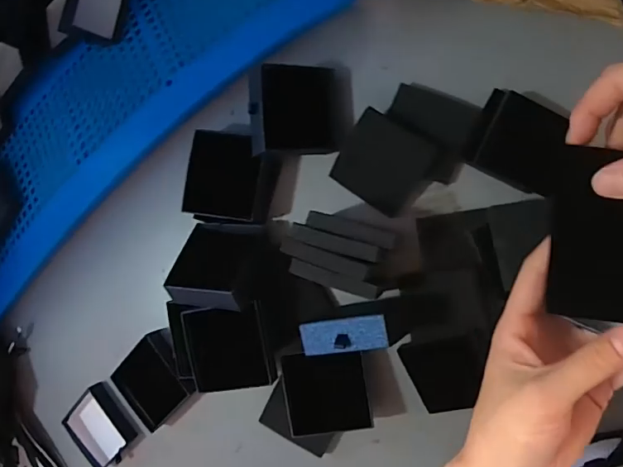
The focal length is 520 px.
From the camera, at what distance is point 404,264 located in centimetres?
52.6

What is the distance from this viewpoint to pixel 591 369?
0.196 m

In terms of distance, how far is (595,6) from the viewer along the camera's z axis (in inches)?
18.48

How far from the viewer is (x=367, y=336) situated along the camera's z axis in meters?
0.439

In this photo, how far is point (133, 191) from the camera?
597 mm

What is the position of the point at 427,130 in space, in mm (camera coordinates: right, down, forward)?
(114, -106, 512)

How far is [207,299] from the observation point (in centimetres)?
50.4

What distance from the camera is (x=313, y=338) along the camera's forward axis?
1.521ft

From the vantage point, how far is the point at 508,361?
0.232m

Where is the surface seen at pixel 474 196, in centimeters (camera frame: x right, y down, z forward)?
(16.6, -3.9, 50.9)

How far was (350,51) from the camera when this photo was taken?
0.529m
